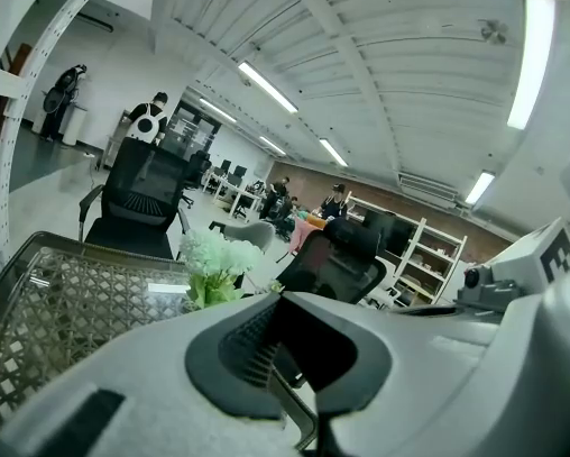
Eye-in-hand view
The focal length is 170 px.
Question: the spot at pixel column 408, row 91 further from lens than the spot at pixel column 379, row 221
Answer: No

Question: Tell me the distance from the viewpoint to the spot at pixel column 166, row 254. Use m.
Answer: 0.88

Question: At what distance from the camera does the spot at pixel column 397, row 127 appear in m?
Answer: 2.28

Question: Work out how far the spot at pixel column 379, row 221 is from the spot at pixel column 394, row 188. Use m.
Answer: 1.32

